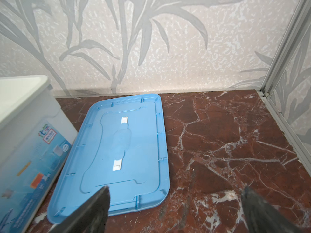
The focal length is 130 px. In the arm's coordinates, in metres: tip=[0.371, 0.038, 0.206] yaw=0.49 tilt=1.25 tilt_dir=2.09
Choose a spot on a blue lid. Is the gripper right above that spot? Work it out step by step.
Blue lid: pixel (123, 151)
Going straight down, the gripper lands at: (182, 230)
Error right in the image ≈ -0.143 m
Error up in the image ≈ 0.155 m
Image right, in the arm's axes = (cos(yaw), sin(yaw)) = (cos(0.49), sin(0.49)) = (0.882, 0.471)
Image up, in the arm's axes = (-sin(yaw), cos(yaw)) = (-0.471, 0.882)
Move = error right × image right + error up × image up = -0.143 × (0.882, 0.471) + 0.155 × (-0.471, 0.882) = (-0.199, 0.069) m
New position = tip + move = (0.371, 0.038) + (-0.199, 0.069) = (0.172, 0.107) m
Length of the move = √((-0.199)² + 0.069²) = 0.211 m
Lined up (within 0.02 m)? 0.211 ≥ 0.02, so no
